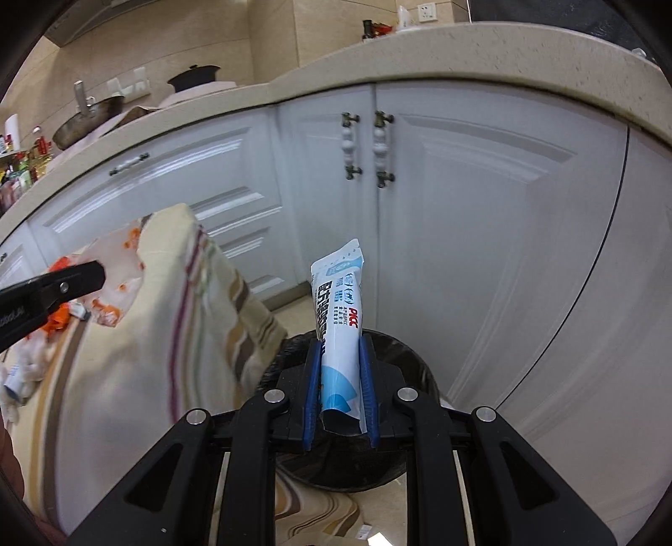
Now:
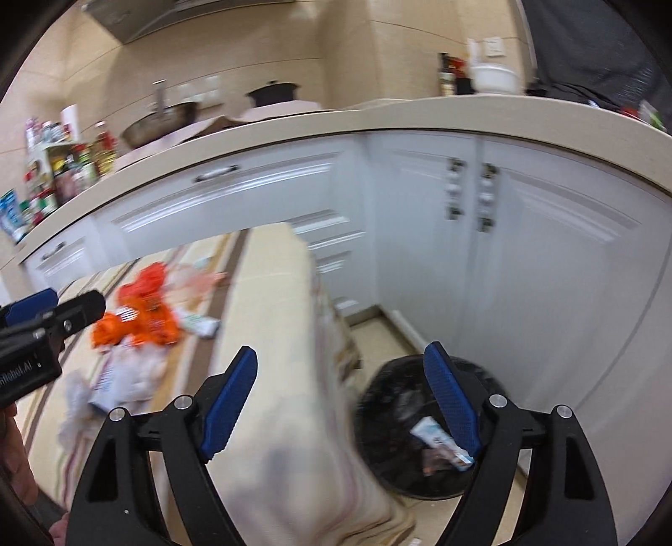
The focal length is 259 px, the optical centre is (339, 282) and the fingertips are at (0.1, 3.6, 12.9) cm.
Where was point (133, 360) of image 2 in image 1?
[29, 344]
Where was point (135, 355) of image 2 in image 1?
[30, 339]
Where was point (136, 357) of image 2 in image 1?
[30, 341]
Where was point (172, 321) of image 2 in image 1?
[66, 308]
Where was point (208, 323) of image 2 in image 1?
[84, 306]
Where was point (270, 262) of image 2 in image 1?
[152, 242]
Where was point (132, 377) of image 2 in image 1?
[27, 359]
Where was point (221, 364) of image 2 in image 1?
[84, 344]
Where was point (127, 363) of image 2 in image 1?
[24, 348]
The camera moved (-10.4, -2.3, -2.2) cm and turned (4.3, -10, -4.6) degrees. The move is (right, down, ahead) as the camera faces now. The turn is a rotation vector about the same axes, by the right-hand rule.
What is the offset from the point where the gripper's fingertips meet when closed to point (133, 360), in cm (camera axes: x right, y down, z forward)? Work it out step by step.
Match in image 1: (29, 344)
Lens distortion: too large to triangulate
Depth by eye ≈ 16.2 cm
Right of the camera ≈ -17.8 cm
Down from the camera ≈ 6.7 cm
From the fingertips = (right, down, depth) - fingertips = (-17.8, 6.7, 16.2) - (0.1, 3.6, 12.9) = (-17.9, 3.1, 3.3) cm
If I closed now, would that point be between the fingertips? no
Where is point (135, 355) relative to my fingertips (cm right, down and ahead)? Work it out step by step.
Match in image 1: (30, 339)
Lens distortion: too large to triangulate
Depth by eye ≈ 17.1 cm
Right of the camera ≈ -18.4 cm
Down from the camera ≈ 6.5 cm
From the fingertips = (right, down, depth) - fingertips = (-18.4, 6.5, 17.1) - (0.1, 3.6, 12.9) = (-18.5, 2.9, 4.2) cm
If I closed now, would that point be between the fingertips? no
